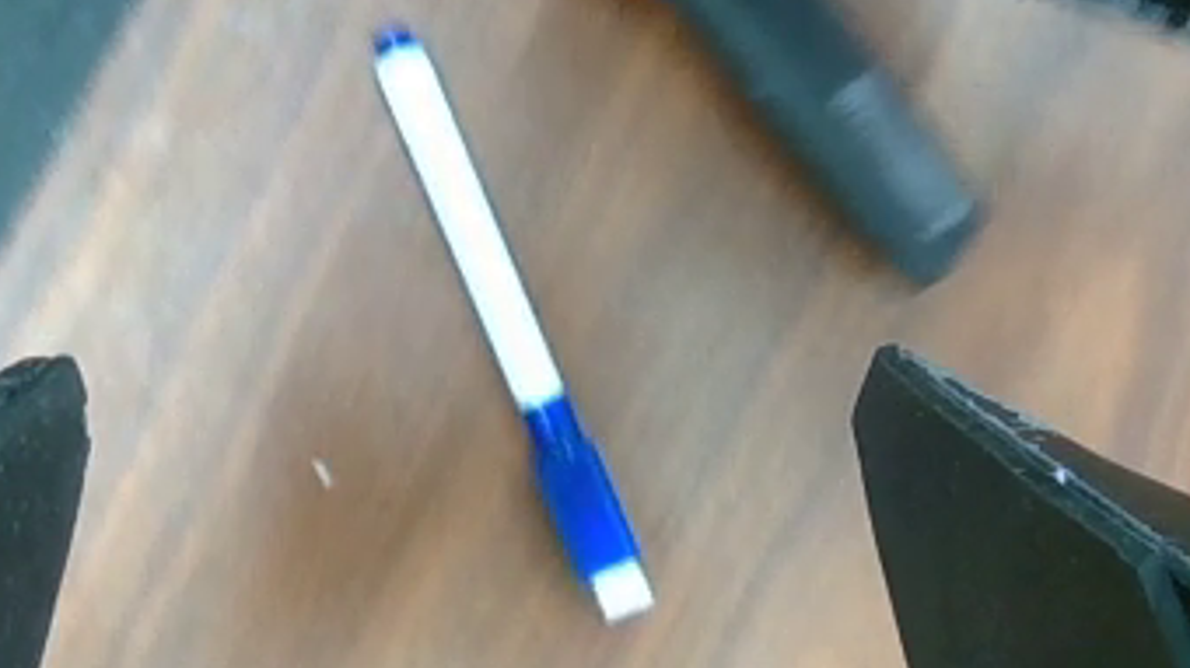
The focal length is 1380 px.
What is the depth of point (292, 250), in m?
0.253
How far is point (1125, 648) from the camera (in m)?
0.088
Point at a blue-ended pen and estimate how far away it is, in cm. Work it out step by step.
Location: (572, 477)
Edges: (385, 34), (629, 614)
Apparent span = √((629 - 385)² + (614 - 34)²) = 629 px
Physical span ≈ 11.2 cm
Distance = focal length × physical span / apparent span = 1380 × 11.2 / 629 = 24.6 cm
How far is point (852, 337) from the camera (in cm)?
26.1
